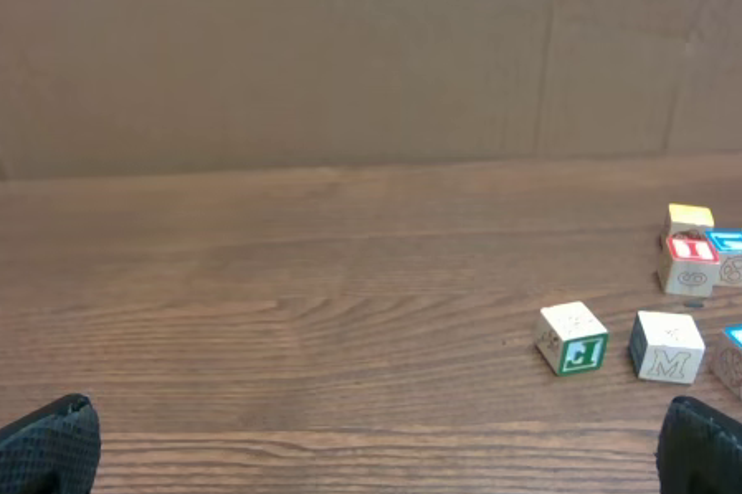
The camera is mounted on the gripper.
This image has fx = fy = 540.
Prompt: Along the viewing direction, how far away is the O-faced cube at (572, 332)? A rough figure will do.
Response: The camera is 12 inches from the O-faced cube at (572, 332).

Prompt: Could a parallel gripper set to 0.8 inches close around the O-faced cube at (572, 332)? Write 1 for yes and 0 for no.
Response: 0

